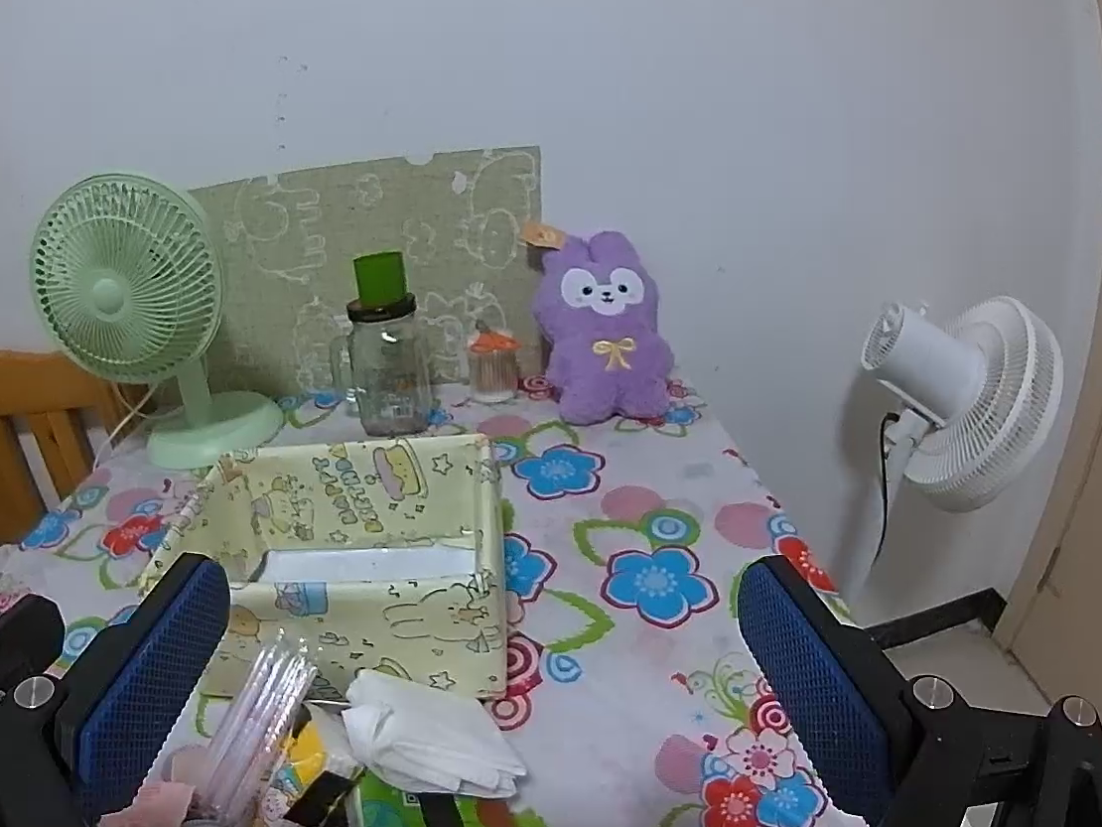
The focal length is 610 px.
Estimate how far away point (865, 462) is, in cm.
82.7
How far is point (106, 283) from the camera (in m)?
0.472
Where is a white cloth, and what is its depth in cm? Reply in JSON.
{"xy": [430, 734], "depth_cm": 23.1}
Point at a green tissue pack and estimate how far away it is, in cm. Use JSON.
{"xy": [410, 818], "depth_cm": 20.8}
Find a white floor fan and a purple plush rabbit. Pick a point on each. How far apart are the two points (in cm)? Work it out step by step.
White floor fan: at (954, 401), depth ≈ 57.5 cm
Purple plush rabbit: at (602, 332), depth ≈ 61.5 cm
Difference in the image plane ≈ 45.1 cm
Depth difference = 61.5 - 57.5 = 4.0 cm
Distance = √(difference in the image plane² + depth difference²) = √(45.1² + 4.0²) = 45.3 cm
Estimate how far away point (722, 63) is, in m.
0.619
